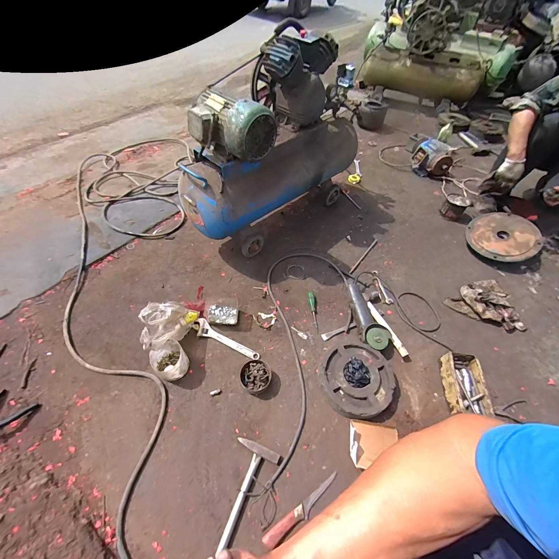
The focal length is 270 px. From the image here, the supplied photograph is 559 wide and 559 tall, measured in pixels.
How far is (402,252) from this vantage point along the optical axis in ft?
4.492

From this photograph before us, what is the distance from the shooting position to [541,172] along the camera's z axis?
5.136 feet

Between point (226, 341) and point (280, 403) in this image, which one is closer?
point (280, 403)

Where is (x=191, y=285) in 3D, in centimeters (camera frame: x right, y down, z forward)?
(-37.7, 2.6, 116.1)

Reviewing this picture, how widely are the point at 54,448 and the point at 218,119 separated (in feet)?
3.647

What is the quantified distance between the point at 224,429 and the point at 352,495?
2.095 ft

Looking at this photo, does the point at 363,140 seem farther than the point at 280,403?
Yes

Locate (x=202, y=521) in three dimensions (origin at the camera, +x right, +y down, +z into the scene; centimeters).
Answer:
(-19.7, 62.2, 69.7)

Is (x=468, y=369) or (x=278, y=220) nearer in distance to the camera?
(x=468, y=369)

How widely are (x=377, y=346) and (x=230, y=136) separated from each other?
2.854ft

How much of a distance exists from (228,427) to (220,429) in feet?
0.075

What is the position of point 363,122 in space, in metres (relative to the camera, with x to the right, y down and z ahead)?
(0.758, -1.425, 2.456)

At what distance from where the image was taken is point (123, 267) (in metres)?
1.221

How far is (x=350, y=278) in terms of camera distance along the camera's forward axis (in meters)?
1.242

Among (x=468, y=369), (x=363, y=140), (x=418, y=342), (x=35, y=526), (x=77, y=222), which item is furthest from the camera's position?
(x=363, y=140)

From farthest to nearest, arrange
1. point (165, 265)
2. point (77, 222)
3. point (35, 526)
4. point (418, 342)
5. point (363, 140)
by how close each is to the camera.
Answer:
point (363, 140) > point (77, 222) > point (165, 265) > point (418, 342) > point (35, 526)

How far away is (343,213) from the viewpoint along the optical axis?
62.42 inches

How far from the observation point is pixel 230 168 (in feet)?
3.189

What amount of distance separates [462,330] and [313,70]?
1201 millimetres

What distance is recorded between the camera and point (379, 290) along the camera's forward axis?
3.949 feet

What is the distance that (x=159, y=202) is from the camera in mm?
1492

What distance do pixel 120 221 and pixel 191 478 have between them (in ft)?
3.968

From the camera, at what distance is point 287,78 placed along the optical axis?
1.039 m
